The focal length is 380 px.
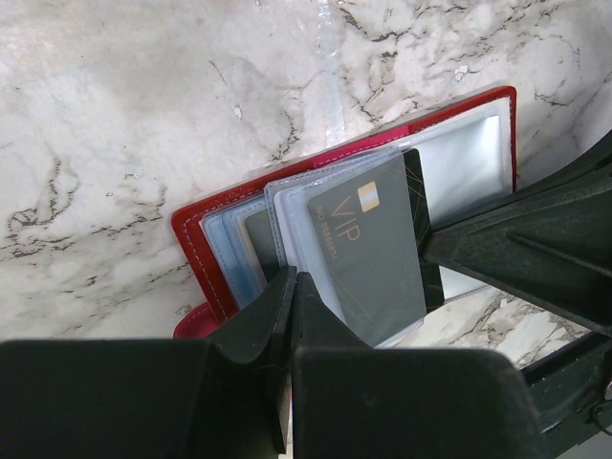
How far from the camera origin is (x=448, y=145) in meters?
0.167

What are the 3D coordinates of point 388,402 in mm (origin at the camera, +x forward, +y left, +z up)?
(30, -6, -13)

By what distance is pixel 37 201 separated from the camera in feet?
0.387

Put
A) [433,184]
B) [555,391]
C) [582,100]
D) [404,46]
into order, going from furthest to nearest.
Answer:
[555,391] → [582,100] → [433,184] → [404,46]

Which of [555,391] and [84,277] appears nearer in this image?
[84,277]

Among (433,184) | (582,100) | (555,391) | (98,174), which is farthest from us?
(555,391)

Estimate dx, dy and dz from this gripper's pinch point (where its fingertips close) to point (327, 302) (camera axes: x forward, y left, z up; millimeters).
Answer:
(13, -15, -11)

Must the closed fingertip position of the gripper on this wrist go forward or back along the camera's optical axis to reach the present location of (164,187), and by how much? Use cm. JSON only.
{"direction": "back", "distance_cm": 1.8}

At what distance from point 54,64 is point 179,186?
0.163 feet

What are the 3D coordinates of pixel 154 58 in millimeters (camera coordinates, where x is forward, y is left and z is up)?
(116, 48, 55)

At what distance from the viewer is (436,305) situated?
0.193 metres

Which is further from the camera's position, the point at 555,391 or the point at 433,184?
the point at 555,391

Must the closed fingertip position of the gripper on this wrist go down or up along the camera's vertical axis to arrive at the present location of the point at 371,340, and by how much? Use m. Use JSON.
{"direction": "down", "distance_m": 0.032}

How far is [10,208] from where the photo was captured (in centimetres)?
11.6

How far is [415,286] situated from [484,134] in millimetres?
78

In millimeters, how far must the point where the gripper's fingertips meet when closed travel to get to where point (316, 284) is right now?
13

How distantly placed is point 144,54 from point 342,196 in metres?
0.083

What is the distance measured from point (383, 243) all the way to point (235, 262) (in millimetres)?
64

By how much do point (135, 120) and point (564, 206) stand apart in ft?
0.551

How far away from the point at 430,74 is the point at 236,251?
10.8 centimetres

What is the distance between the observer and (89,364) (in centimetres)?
3.2

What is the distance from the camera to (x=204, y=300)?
0.154m

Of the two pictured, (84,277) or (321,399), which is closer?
(321,399)

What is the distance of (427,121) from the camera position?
159mm

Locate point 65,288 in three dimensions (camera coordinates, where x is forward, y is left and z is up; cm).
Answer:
(13.1, 8.6, -1.9)

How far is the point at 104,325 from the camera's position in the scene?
141 mm

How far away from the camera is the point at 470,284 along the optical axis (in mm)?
213
